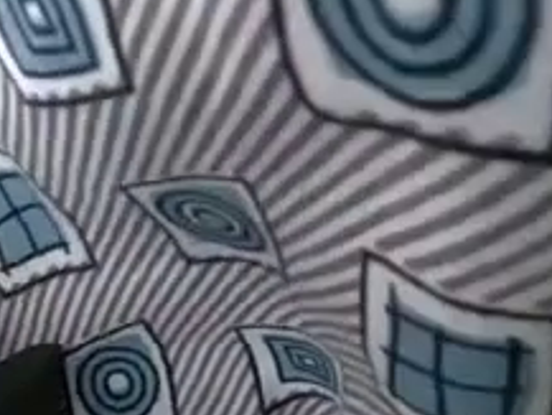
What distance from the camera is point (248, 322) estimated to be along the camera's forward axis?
95mm

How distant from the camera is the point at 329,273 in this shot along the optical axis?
0.221 feet

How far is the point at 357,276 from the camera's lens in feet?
0.215

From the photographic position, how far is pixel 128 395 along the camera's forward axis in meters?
0.101

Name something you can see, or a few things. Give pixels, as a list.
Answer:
- cloth (248, 105)

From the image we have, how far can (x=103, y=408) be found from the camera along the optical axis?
0.332ft

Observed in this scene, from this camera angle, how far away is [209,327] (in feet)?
0.316
